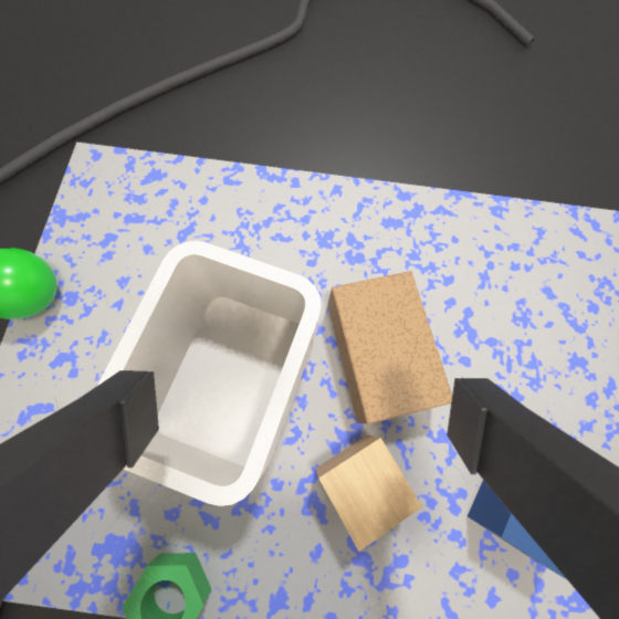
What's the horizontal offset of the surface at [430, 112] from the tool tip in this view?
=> Right by 9.3 cm
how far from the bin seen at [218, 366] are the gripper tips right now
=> 11.2 cm
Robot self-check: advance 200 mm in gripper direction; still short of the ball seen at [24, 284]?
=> Nope
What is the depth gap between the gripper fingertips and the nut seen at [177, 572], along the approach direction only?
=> 3.2 cm
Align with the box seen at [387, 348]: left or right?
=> Right
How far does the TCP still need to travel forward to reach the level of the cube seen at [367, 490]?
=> 3.9 cm
